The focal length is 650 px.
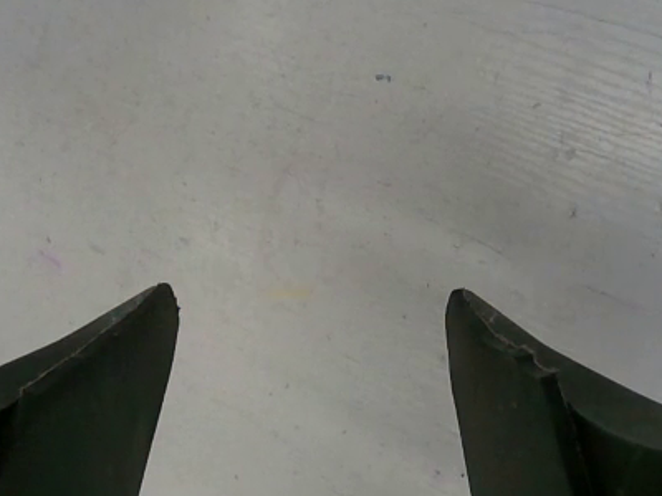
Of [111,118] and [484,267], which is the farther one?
[111,118]

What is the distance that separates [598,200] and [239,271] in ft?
0.542

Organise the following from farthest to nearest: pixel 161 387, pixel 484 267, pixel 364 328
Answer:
pixel 364 328 → pixel 484 267 → pixel 161 387

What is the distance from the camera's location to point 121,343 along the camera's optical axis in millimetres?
115

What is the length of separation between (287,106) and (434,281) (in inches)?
4.10

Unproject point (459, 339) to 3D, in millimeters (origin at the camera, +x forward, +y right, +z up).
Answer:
(138, 27, -19)

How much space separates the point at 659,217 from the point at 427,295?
94 mm

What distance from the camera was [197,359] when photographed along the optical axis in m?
0.331

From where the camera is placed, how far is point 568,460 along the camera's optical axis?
0.074 metres

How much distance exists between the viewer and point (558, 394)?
0.086 m

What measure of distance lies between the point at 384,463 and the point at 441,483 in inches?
1.03

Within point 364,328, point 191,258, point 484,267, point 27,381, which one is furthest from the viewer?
point 191,258

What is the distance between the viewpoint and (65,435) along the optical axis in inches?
3.62

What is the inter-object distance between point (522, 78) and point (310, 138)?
0.313ft

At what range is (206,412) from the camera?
33.2 cm

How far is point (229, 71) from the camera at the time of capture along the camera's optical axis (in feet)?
1.014

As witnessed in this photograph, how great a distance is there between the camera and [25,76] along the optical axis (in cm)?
36.8

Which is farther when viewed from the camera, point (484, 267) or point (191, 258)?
point (191, 258)

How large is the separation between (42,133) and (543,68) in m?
0.273

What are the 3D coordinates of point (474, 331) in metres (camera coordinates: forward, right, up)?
(0.124, 0.027, -0.016)

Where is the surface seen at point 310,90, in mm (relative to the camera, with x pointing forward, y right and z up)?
(291, -9, 71)

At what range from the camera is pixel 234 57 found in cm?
30.7

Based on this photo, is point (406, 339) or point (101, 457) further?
point (406, 339)
